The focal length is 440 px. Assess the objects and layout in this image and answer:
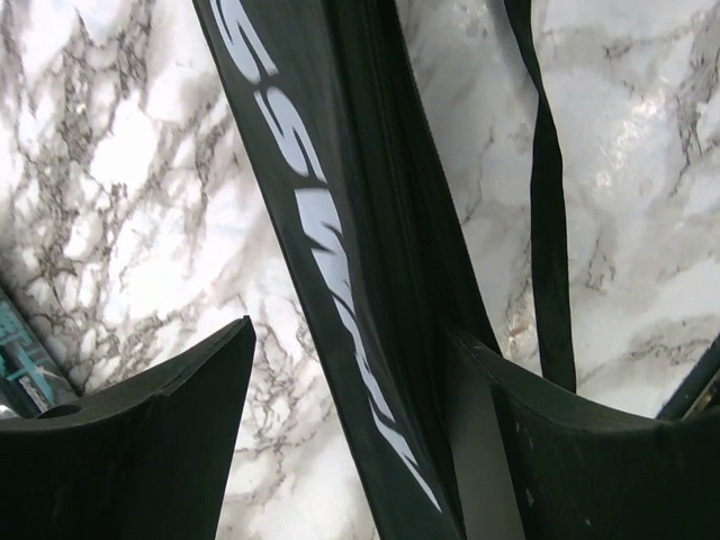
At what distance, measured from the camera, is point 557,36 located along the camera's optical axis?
227 mm

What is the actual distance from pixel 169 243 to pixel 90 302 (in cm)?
7.6

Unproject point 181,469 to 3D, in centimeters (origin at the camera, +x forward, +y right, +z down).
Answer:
(9.2, -3.8, 4.1)

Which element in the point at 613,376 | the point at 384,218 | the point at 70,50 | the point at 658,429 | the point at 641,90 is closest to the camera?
the point at 658,429

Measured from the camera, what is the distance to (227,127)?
265 mm

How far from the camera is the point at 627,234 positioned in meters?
0.235

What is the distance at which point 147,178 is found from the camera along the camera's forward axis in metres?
0.281

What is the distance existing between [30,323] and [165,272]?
4.70 inches

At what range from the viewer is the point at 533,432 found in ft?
0.221

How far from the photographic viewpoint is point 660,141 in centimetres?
22.5

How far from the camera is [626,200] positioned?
0.232 m

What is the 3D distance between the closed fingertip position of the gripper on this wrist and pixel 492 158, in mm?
146

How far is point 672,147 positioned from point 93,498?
274mm

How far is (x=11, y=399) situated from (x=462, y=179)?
0.300 m

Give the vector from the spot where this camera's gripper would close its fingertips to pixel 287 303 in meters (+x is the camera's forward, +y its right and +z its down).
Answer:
(0.127, -0.041, -0.001)

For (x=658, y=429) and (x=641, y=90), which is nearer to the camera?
(x=658, y=429)

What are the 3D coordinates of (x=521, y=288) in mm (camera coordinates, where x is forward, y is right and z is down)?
(249, 90, 7)

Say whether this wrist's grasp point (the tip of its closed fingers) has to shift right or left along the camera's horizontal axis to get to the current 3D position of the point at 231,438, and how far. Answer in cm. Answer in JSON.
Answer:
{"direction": "left", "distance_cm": 3.2}

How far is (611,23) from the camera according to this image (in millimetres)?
221

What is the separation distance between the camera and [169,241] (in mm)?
285

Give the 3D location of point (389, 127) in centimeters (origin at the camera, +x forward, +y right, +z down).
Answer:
(13.1, 0.8, -4.4)

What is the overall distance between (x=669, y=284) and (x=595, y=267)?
3.9cm

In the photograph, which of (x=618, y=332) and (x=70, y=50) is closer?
(x=618, y=332)

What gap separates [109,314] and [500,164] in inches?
10.70

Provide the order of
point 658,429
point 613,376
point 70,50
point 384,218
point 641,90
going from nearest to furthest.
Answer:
point 658,429 → point 384,218 → point 641,90 → point 613,376 → point 70,50

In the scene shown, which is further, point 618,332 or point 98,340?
point 98,340

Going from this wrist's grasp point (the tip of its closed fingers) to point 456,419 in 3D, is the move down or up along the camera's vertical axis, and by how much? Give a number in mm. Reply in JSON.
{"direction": "down", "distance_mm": 21}
